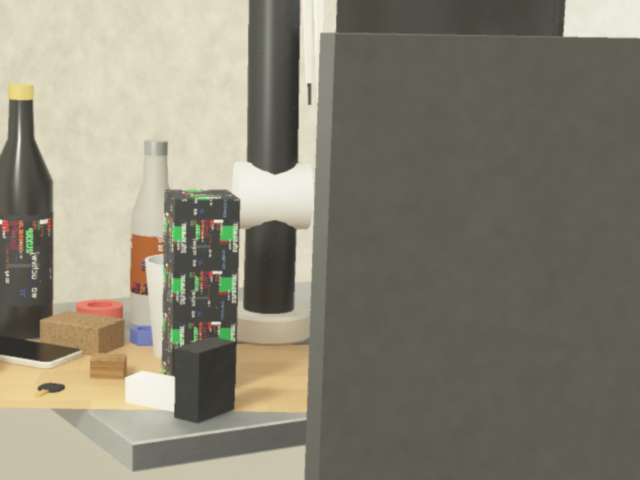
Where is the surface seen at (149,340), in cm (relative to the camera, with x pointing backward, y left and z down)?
(-168.4, 20.2, 11.9)

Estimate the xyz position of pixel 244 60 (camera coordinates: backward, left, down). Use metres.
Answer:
(-4.275, 0.228, -0.541)

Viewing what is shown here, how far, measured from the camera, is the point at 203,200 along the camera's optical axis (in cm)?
147.4

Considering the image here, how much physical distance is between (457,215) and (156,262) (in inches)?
26.89

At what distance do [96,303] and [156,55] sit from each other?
107.40 inches

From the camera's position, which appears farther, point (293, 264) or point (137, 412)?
point (293, 264)

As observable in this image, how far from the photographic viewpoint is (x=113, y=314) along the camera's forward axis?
5.863 ft

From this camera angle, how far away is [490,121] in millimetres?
1039

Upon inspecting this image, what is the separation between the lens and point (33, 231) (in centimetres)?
167.7

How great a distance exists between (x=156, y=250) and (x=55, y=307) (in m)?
0.193

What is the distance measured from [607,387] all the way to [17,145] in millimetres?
823

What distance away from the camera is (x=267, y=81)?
1684 millimetres

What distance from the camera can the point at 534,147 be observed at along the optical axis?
1.064 metres

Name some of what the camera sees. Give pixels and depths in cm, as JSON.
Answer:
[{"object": "box", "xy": [83, 332], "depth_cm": 163.2}]

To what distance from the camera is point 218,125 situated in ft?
14.306

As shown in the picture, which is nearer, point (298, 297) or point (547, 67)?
point (547, 67)

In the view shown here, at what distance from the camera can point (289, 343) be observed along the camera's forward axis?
1.709 m

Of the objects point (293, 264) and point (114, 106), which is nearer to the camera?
point (293, 264)
